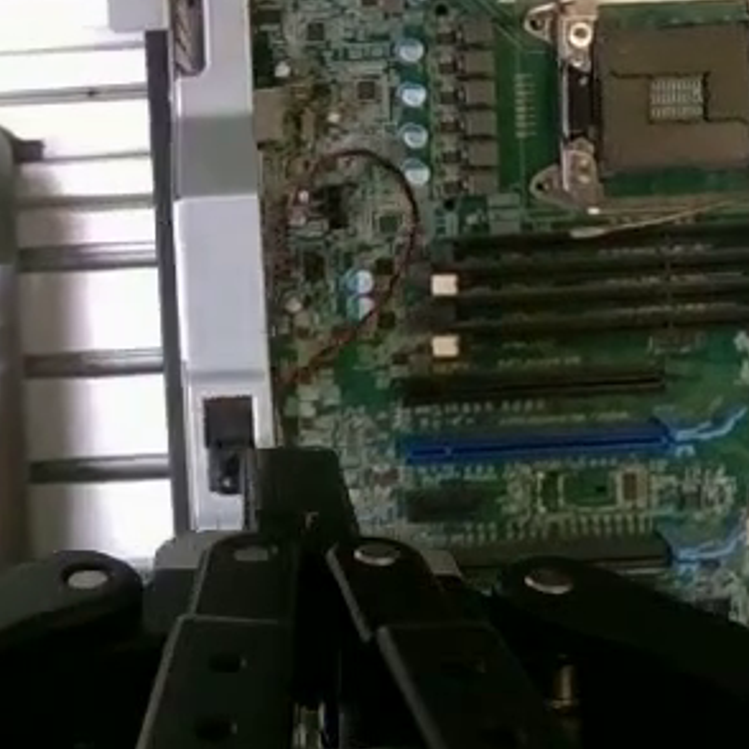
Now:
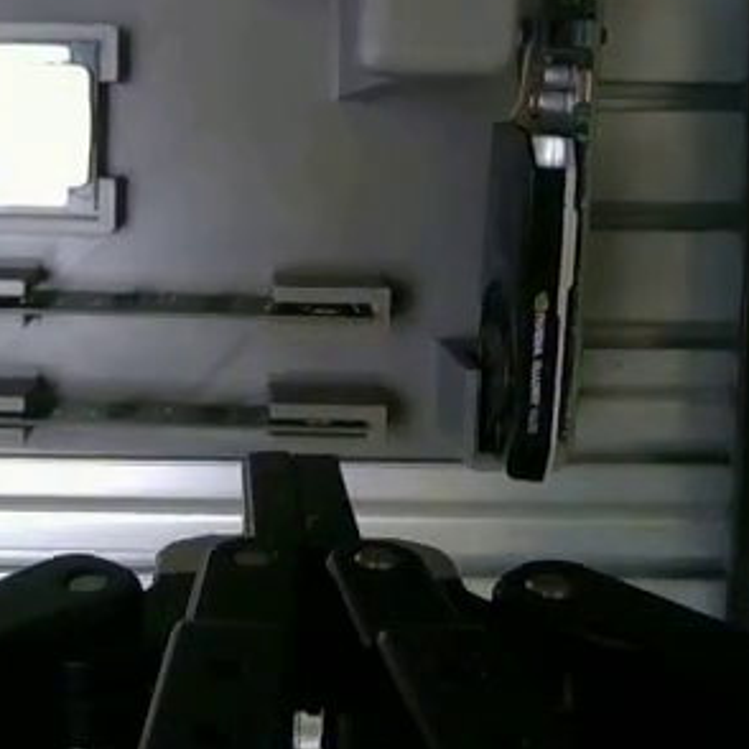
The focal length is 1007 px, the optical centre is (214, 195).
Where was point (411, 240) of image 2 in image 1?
out of view
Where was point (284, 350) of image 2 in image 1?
out of view
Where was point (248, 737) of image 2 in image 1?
on the gripper
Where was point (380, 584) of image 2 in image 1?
on the gripper
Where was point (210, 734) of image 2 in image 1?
on the gripper
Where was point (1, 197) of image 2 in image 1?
out of view
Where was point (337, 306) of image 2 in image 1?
out of view
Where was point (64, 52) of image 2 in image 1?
out of view
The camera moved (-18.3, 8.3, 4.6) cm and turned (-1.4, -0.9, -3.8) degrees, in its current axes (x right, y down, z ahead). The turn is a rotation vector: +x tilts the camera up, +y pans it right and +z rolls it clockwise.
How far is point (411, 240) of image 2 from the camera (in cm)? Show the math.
Same point in image 1: out of view, so can't triangulate
Depth by eye ≈ 32.1 cm
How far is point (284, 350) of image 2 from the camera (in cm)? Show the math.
Same point in image 1: out of view, so can't triangulate
Depth by eye ≈ 32.4 cm
